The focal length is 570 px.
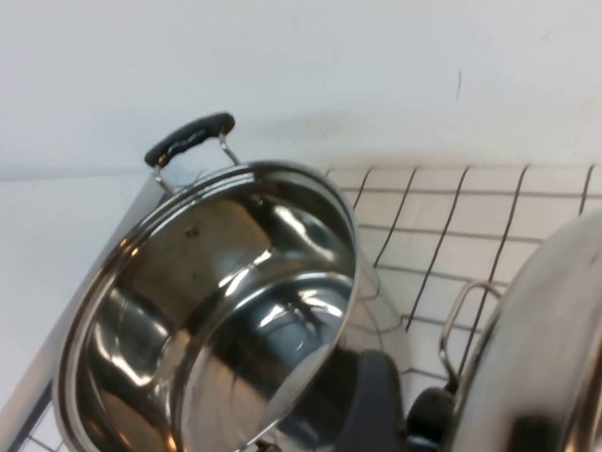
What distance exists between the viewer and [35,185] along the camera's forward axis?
91.9 centimetres

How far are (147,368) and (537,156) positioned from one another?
362 mm

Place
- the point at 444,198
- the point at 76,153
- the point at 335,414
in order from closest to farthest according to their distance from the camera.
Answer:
the point at 335,414, the point at 444,198, the point at 76,153

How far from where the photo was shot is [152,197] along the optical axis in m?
0.787

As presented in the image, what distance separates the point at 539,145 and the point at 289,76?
8.60 inches

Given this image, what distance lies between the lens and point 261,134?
23.46 inches

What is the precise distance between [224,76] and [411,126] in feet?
0.599

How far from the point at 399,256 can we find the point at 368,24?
188 mm

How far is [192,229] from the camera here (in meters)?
0.475

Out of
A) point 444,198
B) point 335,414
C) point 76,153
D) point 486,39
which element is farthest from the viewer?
point 76,153

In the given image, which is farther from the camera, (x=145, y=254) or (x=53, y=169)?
(x=53, y=169)

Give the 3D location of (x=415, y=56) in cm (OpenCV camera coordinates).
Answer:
(8.8, -13.8, 43.6)

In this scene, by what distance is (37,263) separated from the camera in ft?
2.535

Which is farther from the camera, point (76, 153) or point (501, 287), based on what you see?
point (76, 153)

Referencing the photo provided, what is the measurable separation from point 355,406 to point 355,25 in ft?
1.280

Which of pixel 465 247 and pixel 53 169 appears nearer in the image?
pixel 465 247

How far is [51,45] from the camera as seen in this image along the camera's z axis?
24.07 inches

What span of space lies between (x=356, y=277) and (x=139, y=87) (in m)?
0.402

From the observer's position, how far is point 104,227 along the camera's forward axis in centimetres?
74.9

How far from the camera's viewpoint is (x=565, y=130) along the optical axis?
0.444 metres

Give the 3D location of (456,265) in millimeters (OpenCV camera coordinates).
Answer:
(126, 21, 457)

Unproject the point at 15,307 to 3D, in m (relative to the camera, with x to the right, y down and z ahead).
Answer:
(-0.361, 0.088, 0.733)

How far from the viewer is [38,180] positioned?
36.55 inches
